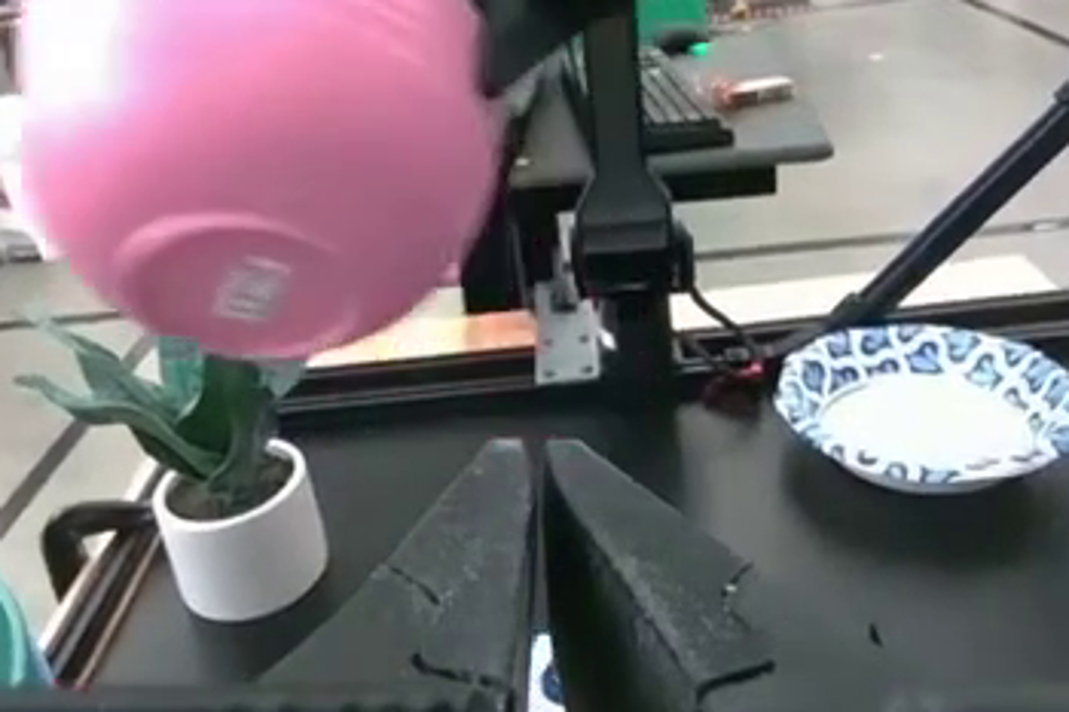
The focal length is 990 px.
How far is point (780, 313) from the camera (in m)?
0.82
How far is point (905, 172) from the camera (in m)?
3.35
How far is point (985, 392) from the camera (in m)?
0.68
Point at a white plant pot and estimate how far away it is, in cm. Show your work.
Position in the image: (236, 527)
Edges: (168, 561), (319, 511)
Apparent size = √((319 − 168)² + (561 − 511)²) = 159 px
Actual size ≈ 9.6 cm
Distance from the camera = focal length × actual size ÷ apparent size = 990 × 9.6 ÷ 159 = 59.8 cm
